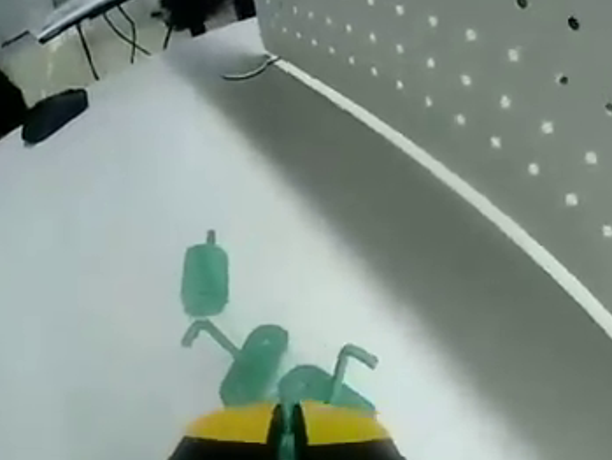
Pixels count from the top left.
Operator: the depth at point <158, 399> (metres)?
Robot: 0.158 metres.
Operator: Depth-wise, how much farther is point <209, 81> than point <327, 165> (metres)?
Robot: 0.115 metres.
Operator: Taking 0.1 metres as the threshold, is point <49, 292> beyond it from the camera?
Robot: Yes.
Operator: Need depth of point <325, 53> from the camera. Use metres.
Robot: 0.279 metres.
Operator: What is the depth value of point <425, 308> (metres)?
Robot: 0.177 metres.
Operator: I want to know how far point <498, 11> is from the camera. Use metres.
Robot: 0.129 metres.
